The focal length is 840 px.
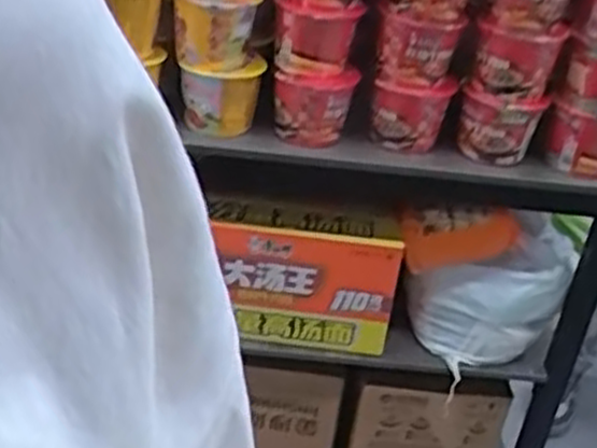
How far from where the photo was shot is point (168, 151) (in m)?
0.228

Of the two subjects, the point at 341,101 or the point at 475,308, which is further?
the point at 475,308

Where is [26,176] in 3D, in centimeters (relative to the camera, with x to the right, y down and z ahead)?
(-6.4, -1.1, 19.4)

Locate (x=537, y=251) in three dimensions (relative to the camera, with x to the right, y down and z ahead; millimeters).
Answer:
(404, 46, 1439)

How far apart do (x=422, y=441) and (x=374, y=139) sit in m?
0.602

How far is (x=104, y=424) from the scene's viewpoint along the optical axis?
219 millimetres

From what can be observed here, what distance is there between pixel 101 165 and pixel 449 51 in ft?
3.457

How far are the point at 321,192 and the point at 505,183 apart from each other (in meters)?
0.291

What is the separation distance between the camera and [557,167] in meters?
1.370

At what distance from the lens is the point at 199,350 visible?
0.817 ft

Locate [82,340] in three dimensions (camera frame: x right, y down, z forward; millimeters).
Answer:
(-55, 30, 212)

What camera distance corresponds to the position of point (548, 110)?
1279 millimetres

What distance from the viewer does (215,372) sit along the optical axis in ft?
0.839

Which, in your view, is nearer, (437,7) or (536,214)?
(437,7)

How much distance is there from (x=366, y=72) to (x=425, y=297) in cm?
41.3

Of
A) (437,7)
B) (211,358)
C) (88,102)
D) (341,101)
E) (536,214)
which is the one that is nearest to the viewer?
(88,102)

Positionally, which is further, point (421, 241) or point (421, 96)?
point (421, 241)

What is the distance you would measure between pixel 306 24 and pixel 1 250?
1.047m

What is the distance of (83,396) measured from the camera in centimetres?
21.4

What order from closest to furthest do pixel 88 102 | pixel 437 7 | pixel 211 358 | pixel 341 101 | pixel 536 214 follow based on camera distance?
pixel 88 102 → pixel 211 358 → pixel 437 7 → pixel 341 101 → pixel 536 214

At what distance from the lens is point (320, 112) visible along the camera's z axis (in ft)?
4.028

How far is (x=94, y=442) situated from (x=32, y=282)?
0.155 feet

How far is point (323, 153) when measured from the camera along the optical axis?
129.1 cm
